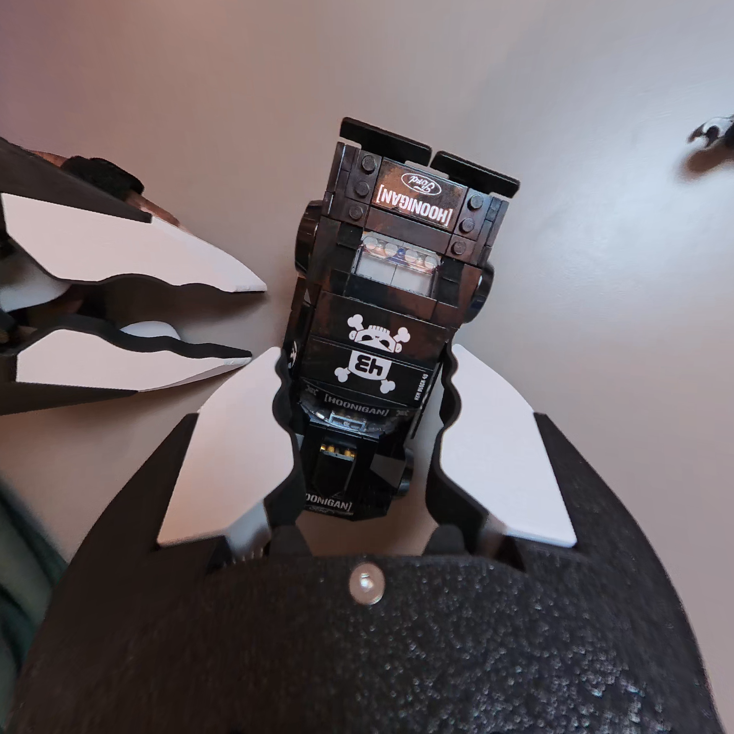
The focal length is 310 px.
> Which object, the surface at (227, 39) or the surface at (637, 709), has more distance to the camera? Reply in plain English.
I think the surface at (227, 39).
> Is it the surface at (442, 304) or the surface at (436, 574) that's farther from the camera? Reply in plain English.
The surface at (442, 304) lies farther out.
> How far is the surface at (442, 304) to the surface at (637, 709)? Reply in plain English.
~9.6 centimetres
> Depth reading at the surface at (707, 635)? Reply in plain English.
Approximately 15.1 centimetres.
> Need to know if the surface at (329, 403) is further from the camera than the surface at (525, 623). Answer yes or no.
yes
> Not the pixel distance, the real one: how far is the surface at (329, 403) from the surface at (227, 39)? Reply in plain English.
About 20.8 centimetres.
